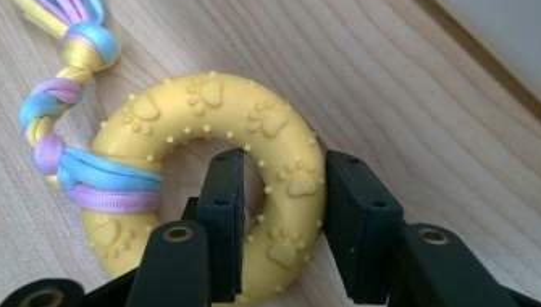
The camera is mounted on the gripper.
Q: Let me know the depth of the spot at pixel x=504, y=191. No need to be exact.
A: About 117 mm.
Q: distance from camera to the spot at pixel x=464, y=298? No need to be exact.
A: About 56 mm.
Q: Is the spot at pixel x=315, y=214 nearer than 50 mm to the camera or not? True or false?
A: False.
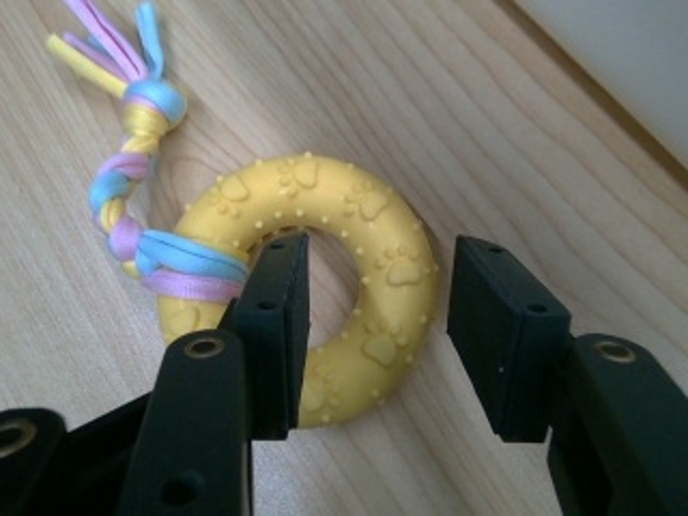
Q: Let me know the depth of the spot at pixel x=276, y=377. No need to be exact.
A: About 75 mm.
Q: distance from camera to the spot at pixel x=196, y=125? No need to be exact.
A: About 143 mm.
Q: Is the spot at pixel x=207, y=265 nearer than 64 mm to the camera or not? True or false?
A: False.
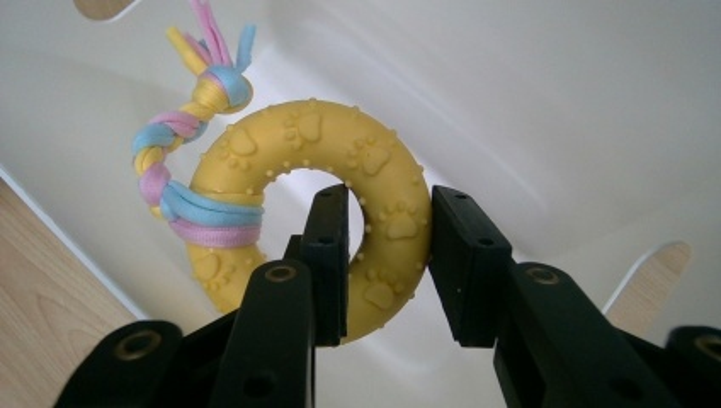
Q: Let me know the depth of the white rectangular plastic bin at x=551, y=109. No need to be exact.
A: About 196 mm.
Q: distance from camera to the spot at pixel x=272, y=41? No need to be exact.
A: About 258 mm.
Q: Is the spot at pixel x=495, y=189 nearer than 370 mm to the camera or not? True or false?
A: True.
